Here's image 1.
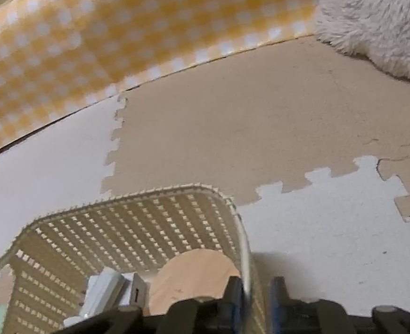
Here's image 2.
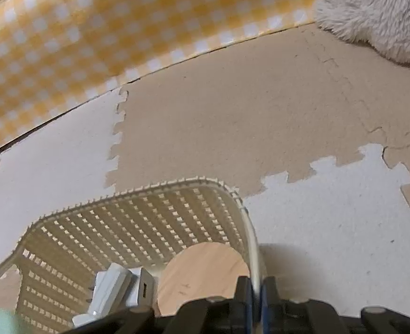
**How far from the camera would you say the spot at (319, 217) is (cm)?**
27.7 cm

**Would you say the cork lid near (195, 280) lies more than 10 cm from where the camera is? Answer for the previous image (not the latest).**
Yes

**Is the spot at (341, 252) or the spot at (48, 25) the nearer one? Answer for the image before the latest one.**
The spot at (341, 252)

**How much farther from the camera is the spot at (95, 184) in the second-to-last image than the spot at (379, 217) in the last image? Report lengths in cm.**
16.8 cm

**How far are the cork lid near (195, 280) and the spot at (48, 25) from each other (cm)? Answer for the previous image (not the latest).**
42.2 cm

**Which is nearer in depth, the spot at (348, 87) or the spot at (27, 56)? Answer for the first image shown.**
The spot at (348, 87)

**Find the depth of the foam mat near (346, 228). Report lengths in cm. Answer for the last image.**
26.1 cm

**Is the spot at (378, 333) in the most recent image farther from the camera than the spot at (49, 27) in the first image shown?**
No

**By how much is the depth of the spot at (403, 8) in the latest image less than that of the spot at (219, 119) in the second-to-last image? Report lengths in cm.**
13.0 cm

